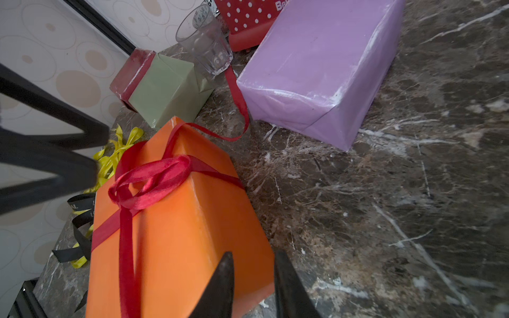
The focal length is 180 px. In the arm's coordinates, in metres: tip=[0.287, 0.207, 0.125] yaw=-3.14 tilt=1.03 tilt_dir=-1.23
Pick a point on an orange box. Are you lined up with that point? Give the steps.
Orange box: at (204, 222)
Spot straight below the gripper: (307, 258)
Error right in the picture ≈ -0.045 m
Error up in the picture ≈ 0.021 m
Picture right, in the arm's axes = (cos(yaw), sin(yaw)) = (cos(-3.14), sin(-3.14)) = (-1.000, -0.002)
Picture up, in the arm's axes = (-sin(yaw), cos(yaw)) = (0.002, -1.000)
Move = error right · picture right + error up · picture up = -0.045 · (-1.000, -0.002) + 0.021 · (0.002, -1.000) = (0.045, -0.021) m
Goal = tip + move = (0.287, 0.207) + (0.045, -0.021) = (0.332, 0.186) m
Distance to move = √(0.045² + (-0.021)²) = 0.050 m
Lined up (within 0.02 m)? 0.050 ≥ 0.02, so no
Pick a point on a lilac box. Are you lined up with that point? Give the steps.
Lilac box: at (310, 80)
Spot straight below the gripper: (307, 258)
Error right in the picture ≈ 0.040 m
Error up in the picture ≈ 0.139 m
Picture right, in the arm's axes = (cos(yaw), sin(yaw)) = (cos(-3.14), sin(-3.14)) = (-1.000, -0.002)
Picture up, in the arm's axes = (-sin(yaw), cos(yaw)) = (0.002, -1.000)
Move = error right · picture right + error up · picture up = 0.040 · (-1.000, -0.002) + 0.139 · (0.002, -1.000) = (-0.040, -0.139) m
Goal = tip + move = (0.287, 0.207) + (-0.040, -0.139) = (0.247, 0.068) m
Distance to move = √((-0.040)² + (-0.139)²) = 0.145 m
Lined up (within 0.02 m)? 0.145 ≥ 0.02, so no
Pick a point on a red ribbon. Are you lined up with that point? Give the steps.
Red ribbon: at (165, 173)
Spot straight below the gripper: (307, 258)
Error right in the picture ≈ -0.090 m
Error up in the picture ≈ 0.062 m
Picture right, in the arm's axes = (cos(yaw), sin(yaw)) = (cos(-3.14), sin(-3.14)) = (-1.000, -0.002)
Picture up, in the arm's axes = (-sin(yaw), cos(yaw)) = (0.002, -1.000)
Move = error right · picture right + error up · picture up = -0.090 · (-1.000, -0.002) + 0.062 · (0.002, -1.000) = (0.090, -0.062) m
Goal = tip + move = (0.287, 0.207) + (0.090, -0.062) = (0.377, 0.145) m
Distance to move = √(0.090² + (-0.062)²) = 0.109 m
Lined up (within 0.02 m)? 0.109 ≥ 0.02, so no
